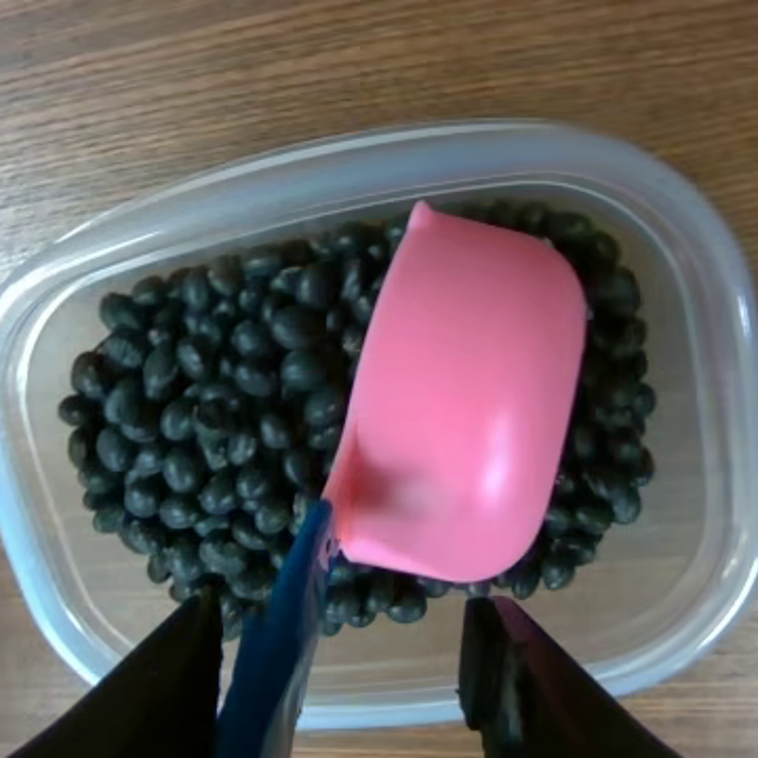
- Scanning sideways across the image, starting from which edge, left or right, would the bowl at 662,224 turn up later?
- left
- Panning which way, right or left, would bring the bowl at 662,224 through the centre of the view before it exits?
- right
